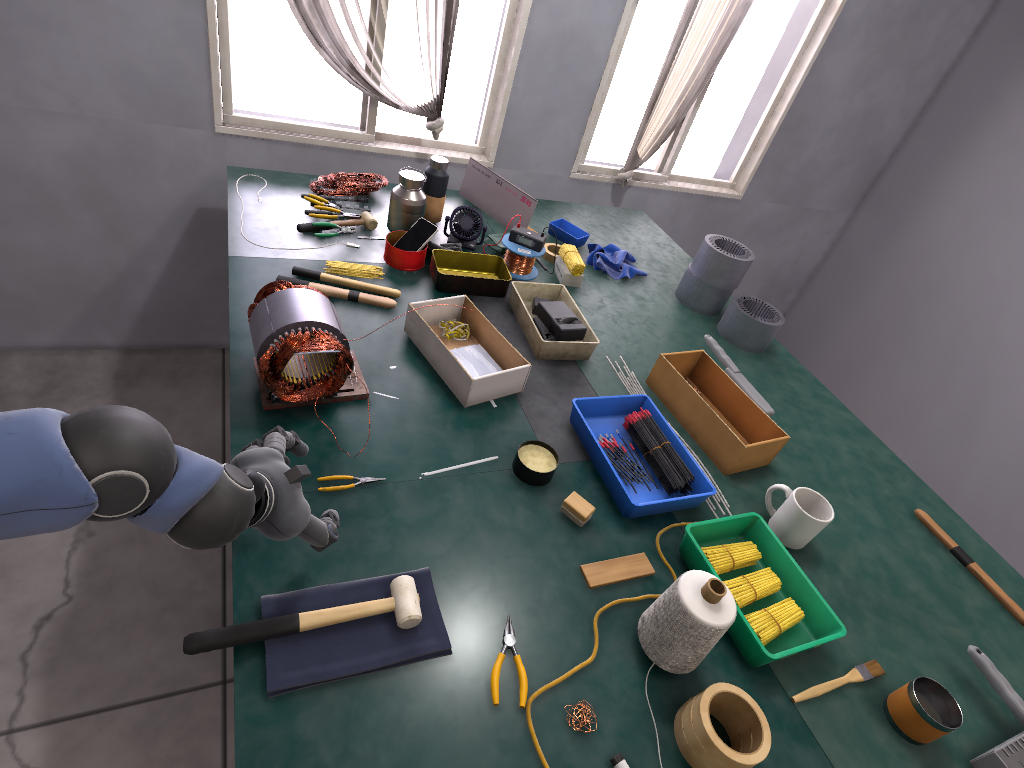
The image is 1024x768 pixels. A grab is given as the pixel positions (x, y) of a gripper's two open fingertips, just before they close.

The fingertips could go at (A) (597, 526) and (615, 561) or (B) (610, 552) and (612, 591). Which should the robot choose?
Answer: B

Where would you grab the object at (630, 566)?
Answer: [[605, 552], [630, 589]]

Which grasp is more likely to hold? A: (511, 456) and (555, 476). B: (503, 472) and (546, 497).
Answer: A

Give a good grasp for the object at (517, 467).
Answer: [[511, 457], [555, 476]]

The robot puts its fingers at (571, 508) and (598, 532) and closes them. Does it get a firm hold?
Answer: No

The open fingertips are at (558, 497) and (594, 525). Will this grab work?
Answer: Yes

